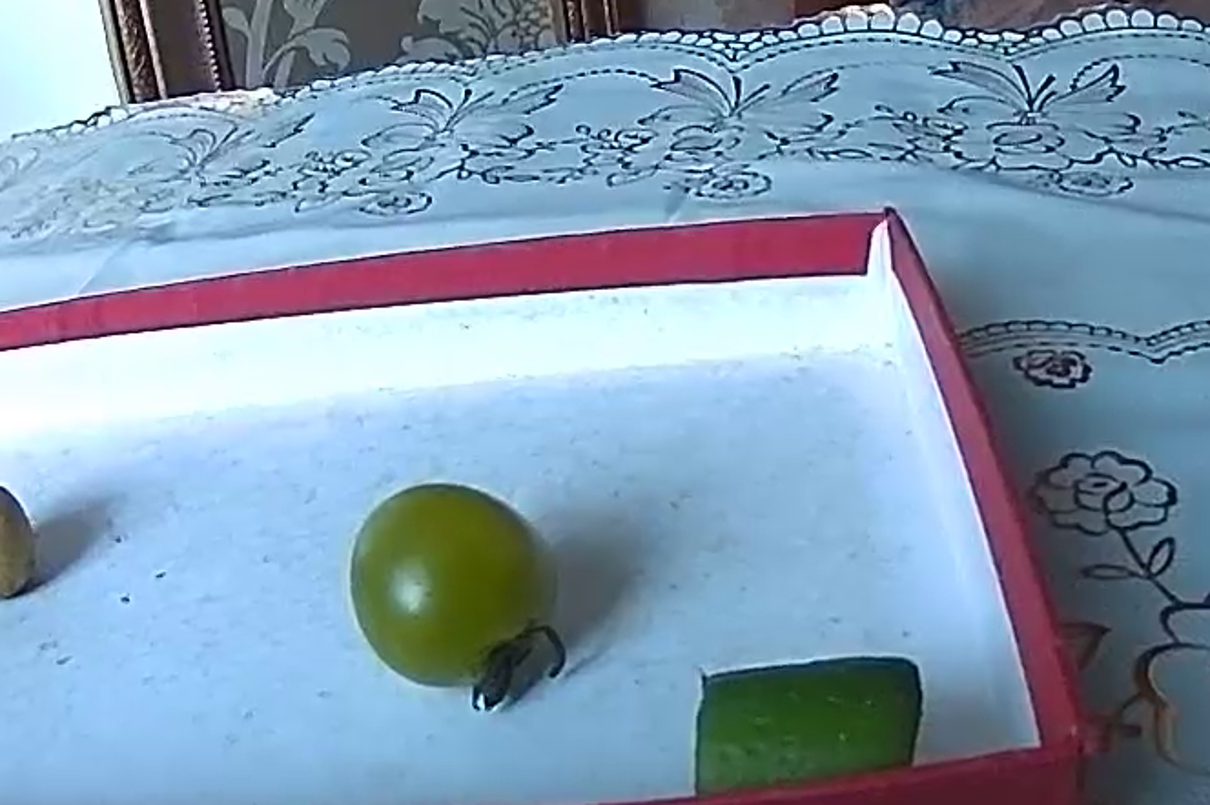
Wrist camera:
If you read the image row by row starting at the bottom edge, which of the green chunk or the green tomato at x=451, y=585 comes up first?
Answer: the green chunk
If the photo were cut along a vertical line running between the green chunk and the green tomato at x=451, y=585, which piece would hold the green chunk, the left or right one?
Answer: right
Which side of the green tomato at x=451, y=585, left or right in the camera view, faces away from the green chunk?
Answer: left
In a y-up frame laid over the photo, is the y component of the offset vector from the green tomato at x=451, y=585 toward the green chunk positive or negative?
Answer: negative
